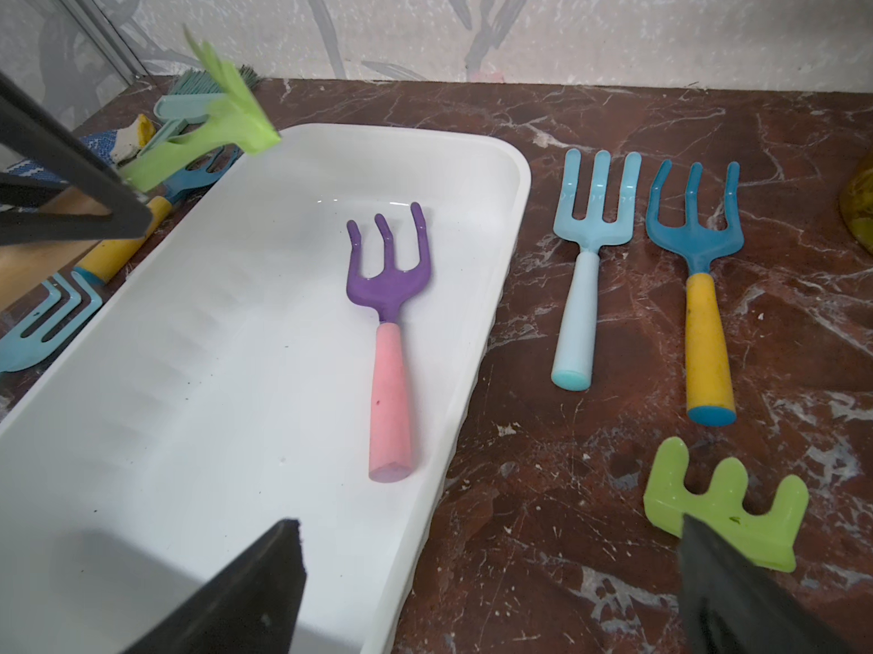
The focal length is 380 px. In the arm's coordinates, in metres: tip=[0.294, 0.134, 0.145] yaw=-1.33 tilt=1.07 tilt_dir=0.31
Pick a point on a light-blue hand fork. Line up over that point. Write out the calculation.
Light-blue hand fork: pixel (590, 233)
Where the gripper would land: (521, 570)
Gap right in the picture ≈ 0.067 m
Gap up in the picture ≈ 0.222 m
Picture right, in the arm's axes = (cos(yaw), sin(yaw)) = (cos(-1.33), sin(-1.33)) = (0.238, -0.971)
Picture up, in the arm's axes = (-sin(yaw), cos(yaw)) = (0.971, 0.238)
Move = gap right × picture right + gap up × picture up = 0.067 × (0.238, -0.971) + 0.222 × (0.971, 0.238) = (0.232, -0.012) m
Target = tip + move = (0.294, 0.134) + (0.232, -0.012) = (0.526, 0.122) m
Length of the move = √(0.232² + (-0.012)²) = 0.232 m
Already lined up (within 0.02 m)? 0.232 ≥ 0.02, so no
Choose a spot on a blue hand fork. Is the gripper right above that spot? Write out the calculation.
Blue hand fork: pixel (703, 244)
Where the gripper would land: (521, 570)
Gap right in the picture ≈ 0.151 m
Gap up in the picture ≈ 0.203 m
Picture right, in the arm's axes = (cos(yaw), sin(yaw)) = (cos(-1.33), sin(-1.33)) = (0.238, -0.971)
Picture up, in the arm's axes = (-sin(yaw), cos(yaw)) = (0.971, 0.238)
Move = gap right × picture right + gap up × picture up = 0.151 × (0.238, -0.971) + 0.203 × (0.971, 0.238) = (0.233, -0.098) m
Target = tip + move = (0.294, 0.134) + (0.233, -0.098) = (0.527, 0.036) m
Length of the move = √(0.233² + (-0.098)²) = 0.253 m
Lined up (within 0.02 m)? 0.253 ≥ 0.02, so no
